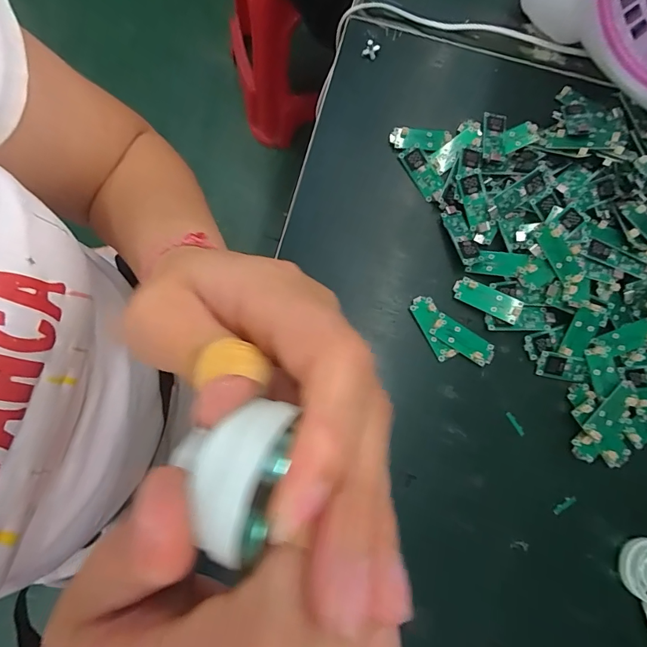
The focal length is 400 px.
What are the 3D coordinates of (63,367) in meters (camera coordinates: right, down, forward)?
(-0.119, 0.020, 0.186)

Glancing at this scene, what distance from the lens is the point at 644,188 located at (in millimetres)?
309

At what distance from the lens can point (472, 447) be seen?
296mm

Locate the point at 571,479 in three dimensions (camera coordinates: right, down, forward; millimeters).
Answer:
(178, 112, 291)

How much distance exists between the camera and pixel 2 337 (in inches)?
6.17

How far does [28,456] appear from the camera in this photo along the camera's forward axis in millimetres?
175

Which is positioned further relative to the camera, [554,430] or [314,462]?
[554,430]

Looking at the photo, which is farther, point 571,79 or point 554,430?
point 571,79

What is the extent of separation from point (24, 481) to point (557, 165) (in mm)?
395

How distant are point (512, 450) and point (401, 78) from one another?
1.096ft

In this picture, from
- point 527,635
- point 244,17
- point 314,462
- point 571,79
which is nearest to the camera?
point 314,462

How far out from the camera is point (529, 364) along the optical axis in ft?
1.01

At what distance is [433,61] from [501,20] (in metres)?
0.07

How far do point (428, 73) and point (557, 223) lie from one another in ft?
0.62

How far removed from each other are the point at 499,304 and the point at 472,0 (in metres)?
0.28

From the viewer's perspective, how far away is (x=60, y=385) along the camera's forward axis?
0.19 metres

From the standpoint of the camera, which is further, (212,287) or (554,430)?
(554,430)

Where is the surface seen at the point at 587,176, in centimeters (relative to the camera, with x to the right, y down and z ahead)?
(20.3, -11.3, 31.2)

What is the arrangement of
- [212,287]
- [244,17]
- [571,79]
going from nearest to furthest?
[212,287] < [571,79] < [244,17]

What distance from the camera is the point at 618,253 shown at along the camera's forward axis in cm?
30.5

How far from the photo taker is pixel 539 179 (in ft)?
1.00

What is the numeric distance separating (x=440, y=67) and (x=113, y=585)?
0.43 metres

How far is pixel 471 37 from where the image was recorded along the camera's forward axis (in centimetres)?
36.4
